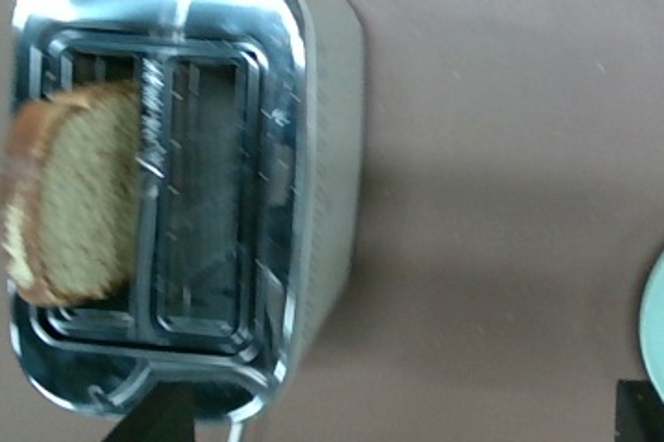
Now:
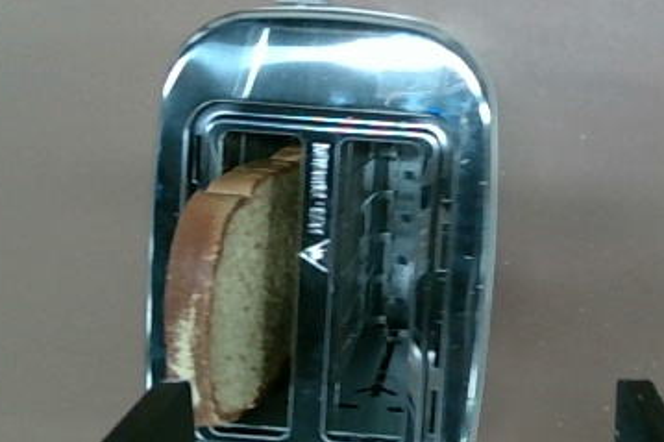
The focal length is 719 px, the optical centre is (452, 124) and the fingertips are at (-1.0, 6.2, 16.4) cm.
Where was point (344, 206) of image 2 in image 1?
[187, 119]
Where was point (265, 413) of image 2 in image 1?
[115, 302]
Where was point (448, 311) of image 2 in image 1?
[267, 211]
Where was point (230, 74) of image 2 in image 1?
[72, 0]
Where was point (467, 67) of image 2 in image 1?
out of view
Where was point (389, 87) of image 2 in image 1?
[212, 12]
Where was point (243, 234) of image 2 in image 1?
[80, 138]
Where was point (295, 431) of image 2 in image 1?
[137, 316]
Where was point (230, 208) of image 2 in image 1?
[61, 113]
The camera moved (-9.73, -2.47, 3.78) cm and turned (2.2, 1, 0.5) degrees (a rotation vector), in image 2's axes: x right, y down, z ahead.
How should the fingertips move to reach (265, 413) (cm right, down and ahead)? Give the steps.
Same point in image 1: (115, 302)
Lens distortion: small
Corrected for the turn = (115, 302) rotated by (-2.2, -1, -0.5) degrees = (98, 336)
Parallax in x = 98 − 265 = -167 px
Pixels from centre = 98 − 452 = -354 px
Depth = (focal length × move right − pixels from centre × move ahead) / parallax = (719 × (-9.73) − (-354) × 3.78) / (-167) = (-6995.87 − (-1338.12)) / (-167) = -5657.75 / (-167) = 33.9 cm
Right of the camera = (x − centre x) × depth / focal length = (265 − 452) × 33.9 / 719 = -8.8 cm
Down from the camera = (y − centre y) × depth / focal length = (413 − 124) × 33.9 / 719 = 13.6 cm
From the fingertips = (right, down, depth) − fingertips = (-8.8, 13.6, 33.9) − (-1.0, 6.2, 16.4) = (-7.8, 7.4, 17.5) cm
Between the fingers? no
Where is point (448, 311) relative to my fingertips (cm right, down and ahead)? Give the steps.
Same point in image 1: (267, 211)
Lens distortion: small
Corrected for the turn = (267, 211) rotated by (-2.2, -1, -0.5) degrees = (253, 241)
Parallax in x = 253 − 448 = -195 px
Pixels from centre = 253 − 452 = -199 px
Depth = (focal length × move right − pixels from centre × move ahead) / parallax = (719 × (-9.73) − (-199) × 3.78) / (-195) = (-6995.87 − (-752.22)) / (-195) = -6243.65 / (-195) = 32.0 cm
Right of the camera = (x − centre x) × depth / focal length = (448 − 452) × 32.0 / 719 = -0.2 cm
Down from the camera = (y − centre y) × depth / focal length = (311 − 124) × 32.0 / 719 = 8.3 cm
From the fingertips = (right, down, depth) − fingertips = (-0.2, 8.3, 32.0) − (-1.0, 6.2, 16.4) = (0.8, 2.1, 15.6) cm
Between the fingers? no
